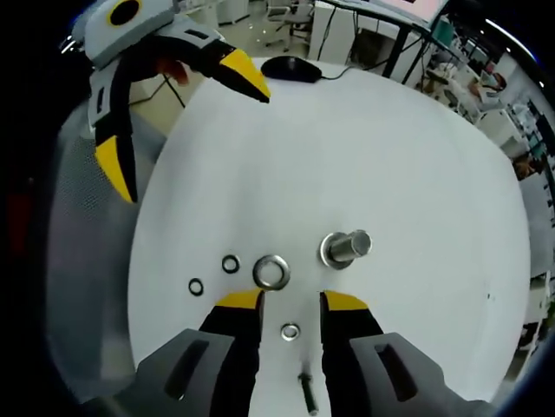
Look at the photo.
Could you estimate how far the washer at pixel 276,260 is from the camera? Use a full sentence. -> Measured from the camera, the washer at pixel 276,260 is 6.8 inches away.
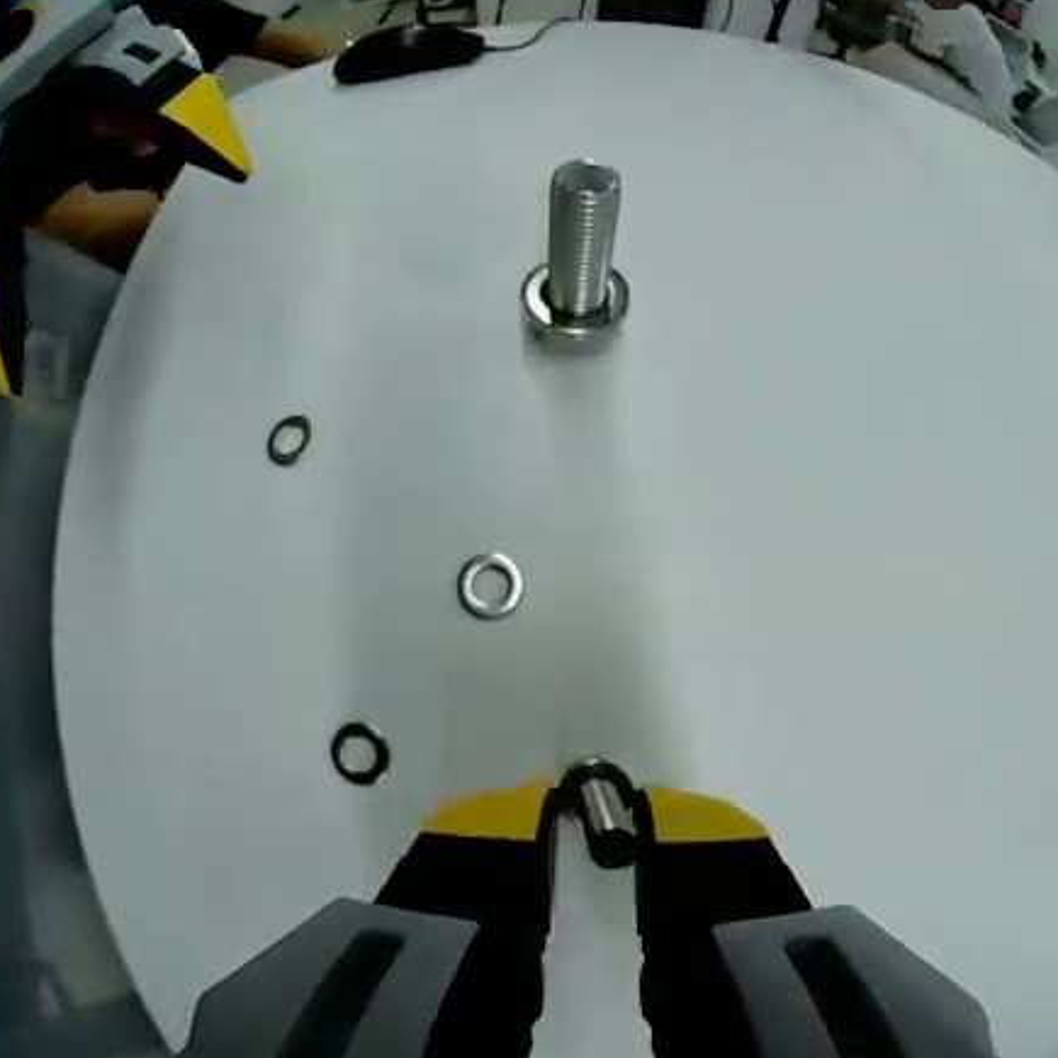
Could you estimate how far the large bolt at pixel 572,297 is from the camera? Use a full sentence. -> Measured from the camera, the large bolt at pixel 572,297 is 5.7 inches away.
